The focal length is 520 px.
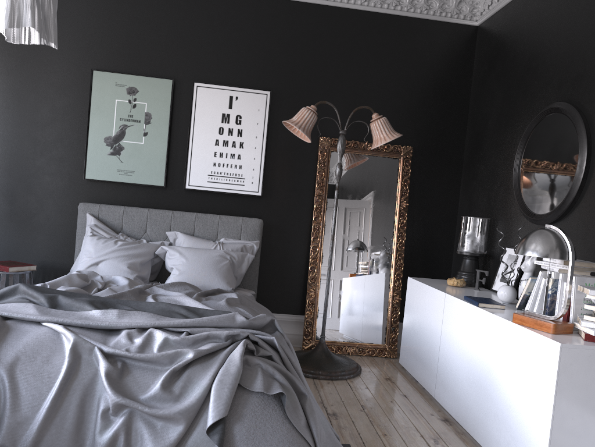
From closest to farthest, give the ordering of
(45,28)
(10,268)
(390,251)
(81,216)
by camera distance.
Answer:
(45,28) < (10,268) < (81,216) < (390,251)

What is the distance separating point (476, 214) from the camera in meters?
5.09

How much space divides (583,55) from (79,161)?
4.45 meters

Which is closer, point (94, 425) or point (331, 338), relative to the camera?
point (94, 425)

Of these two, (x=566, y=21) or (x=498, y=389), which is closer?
(x=498, y=389)

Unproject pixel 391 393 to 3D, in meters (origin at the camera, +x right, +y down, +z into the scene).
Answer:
(0.77, 1.31, 4.22)

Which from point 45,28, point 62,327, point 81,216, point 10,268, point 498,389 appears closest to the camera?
point 45,28

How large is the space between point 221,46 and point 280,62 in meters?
0.61

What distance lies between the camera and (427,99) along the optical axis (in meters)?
5.42

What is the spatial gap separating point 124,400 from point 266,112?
3468 millimetres

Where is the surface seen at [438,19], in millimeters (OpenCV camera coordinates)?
(1472, -2226, 5360)

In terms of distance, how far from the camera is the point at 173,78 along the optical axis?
202 inches

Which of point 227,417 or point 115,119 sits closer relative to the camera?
point 227,417

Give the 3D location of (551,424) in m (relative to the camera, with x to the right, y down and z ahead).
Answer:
(1.28, 0.95, 2.59)

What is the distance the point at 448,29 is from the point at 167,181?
10.9ft

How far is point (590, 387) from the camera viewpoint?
8.53ft

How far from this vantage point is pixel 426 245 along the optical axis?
5.51 meters

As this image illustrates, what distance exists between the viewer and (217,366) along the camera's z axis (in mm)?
2609

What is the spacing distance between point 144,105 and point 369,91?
2.27m

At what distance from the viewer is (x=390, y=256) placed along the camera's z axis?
534 centimetres

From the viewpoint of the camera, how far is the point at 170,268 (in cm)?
459

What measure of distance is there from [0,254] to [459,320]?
4.32 meters

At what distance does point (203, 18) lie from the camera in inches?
202
